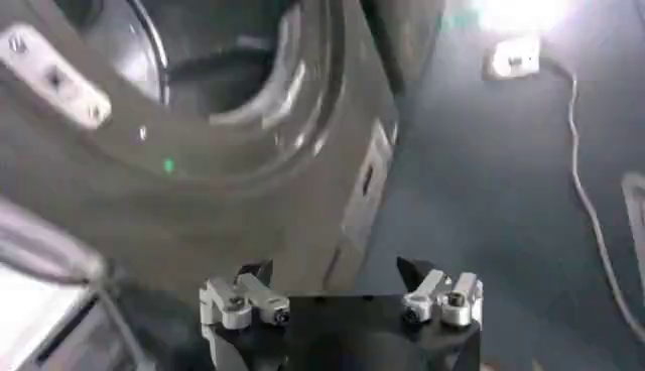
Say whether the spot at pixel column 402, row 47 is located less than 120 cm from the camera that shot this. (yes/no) Yes
